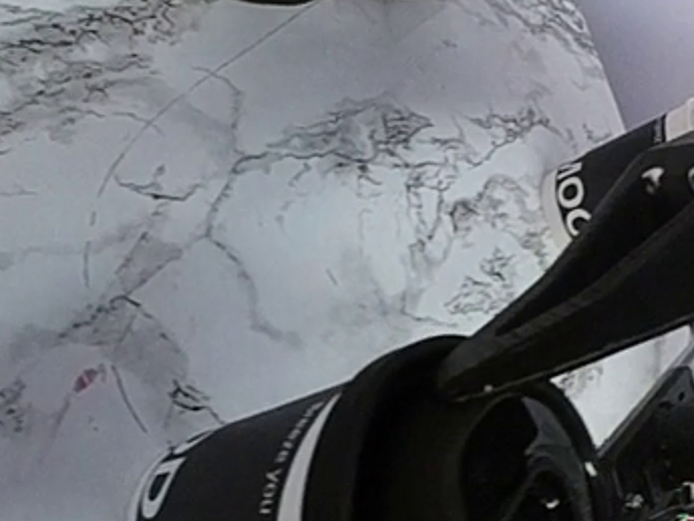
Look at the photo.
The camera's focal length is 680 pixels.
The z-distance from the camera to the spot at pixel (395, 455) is 11.1 centimetres.
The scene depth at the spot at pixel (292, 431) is 12.8 centimetres.
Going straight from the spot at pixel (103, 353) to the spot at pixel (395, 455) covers 12.3 centimetres.
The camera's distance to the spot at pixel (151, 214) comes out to 22.6 centimetres.
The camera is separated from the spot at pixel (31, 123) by 20.2 centimetres.
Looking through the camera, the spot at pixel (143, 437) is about 20.1 centimetres away.
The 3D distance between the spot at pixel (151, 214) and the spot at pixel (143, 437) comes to 7.4 centimetres.
